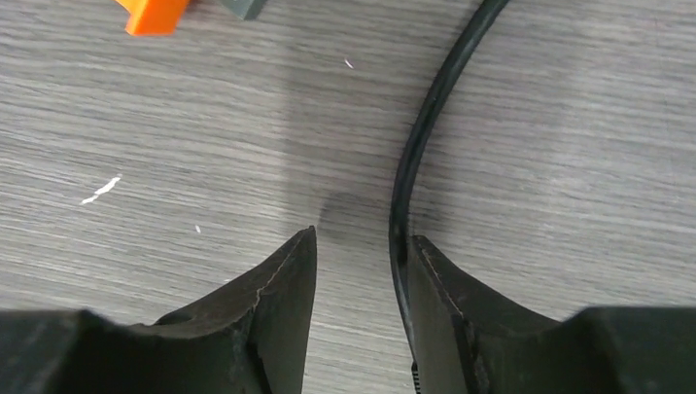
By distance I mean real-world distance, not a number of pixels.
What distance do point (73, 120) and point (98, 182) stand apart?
0.025 metres

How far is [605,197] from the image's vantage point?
0.133 m

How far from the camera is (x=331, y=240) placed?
160 millimetres

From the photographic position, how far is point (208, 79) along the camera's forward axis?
14.5 centimetres

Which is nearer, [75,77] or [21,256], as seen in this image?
[75,77]

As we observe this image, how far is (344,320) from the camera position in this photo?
173 mm

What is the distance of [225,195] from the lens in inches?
6.34

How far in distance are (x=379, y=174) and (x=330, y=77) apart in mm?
36

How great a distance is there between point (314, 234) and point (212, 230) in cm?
4.6

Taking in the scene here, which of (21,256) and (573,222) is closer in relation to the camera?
(573,222)

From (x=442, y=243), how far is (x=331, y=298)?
0.167 feet

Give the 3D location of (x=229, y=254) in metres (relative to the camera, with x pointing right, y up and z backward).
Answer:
(-0.047, -0.023, -0.171)

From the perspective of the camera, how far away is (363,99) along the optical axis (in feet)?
0.450

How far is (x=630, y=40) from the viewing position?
0.115 metres

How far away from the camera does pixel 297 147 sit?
148mm

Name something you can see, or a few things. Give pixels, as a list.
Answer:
- thin black cable (428,117)

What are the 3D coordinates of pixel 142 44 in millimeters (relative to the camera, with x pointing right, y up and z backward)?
(-70, 52, -145)

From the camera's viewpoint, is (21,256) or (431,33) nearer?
(431,33)
